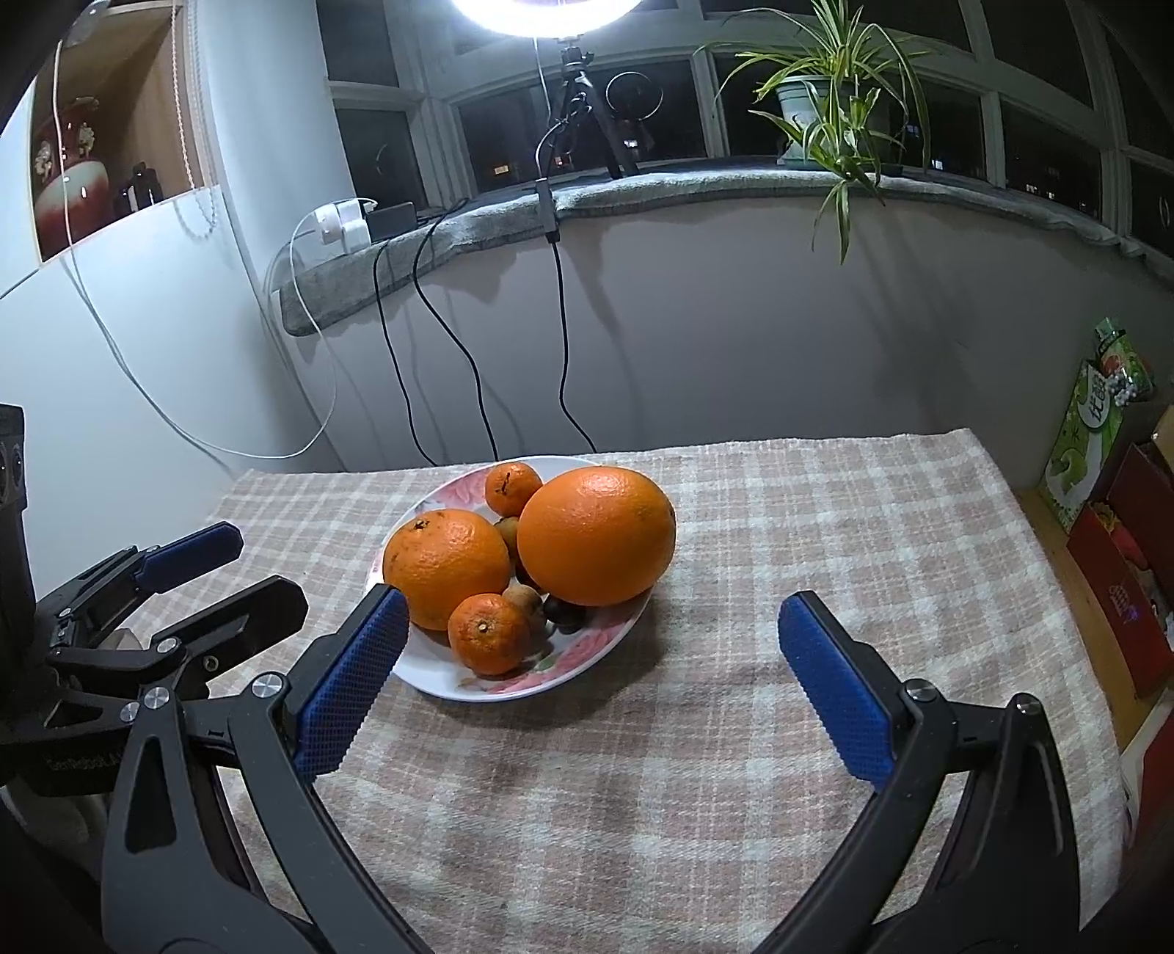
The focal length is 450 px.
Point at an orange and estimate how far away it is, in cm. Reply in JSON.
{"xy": [596, 534], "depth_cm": 18.6}
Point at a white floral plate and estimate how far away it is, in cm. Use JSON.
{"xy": [430, 667], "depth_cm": 20.4}
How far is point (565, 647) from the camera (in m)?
0.209
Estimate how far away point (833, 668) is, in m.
0.078
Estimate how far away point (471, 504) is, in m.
0.307
